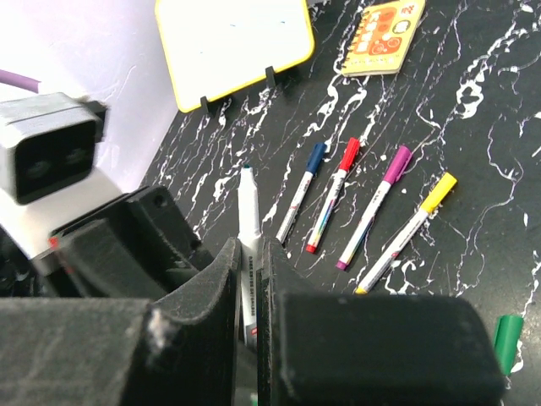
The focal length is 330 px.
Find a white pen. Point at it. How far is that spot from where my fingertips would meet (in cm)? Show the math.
Where the fingertips would meet: at (252, 243), depth ≈ 14.9 cm
White pen: at (402, 156), depth ≈ 33.5 cm
Forward = object depth - fingertip depth = 33.5 - 14.9 = 18.6 cm
Right of the fingertips ≈ 14.1 cm
Down from the fingertips ≈ -6.6 cm
Total distance = sqrt(forward^2 + right^2 + down^2) = sqrt(18.6^2 + 14.1^2 + (-6.6)^2) = 24.3 cm
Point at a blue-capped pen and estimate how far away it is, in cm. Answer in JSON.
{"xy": [319, 148], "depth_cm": 40.9}
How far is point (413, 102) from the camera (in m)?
0.363
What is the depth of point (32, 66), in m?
0.556
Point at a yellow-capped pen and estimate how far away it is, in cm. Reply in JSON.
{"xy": [448, 181], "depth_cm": 29.7}
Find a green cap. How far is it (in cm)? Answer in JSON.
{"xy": [508, 331], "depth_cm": 23.2}
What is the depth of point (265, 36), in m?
0.497
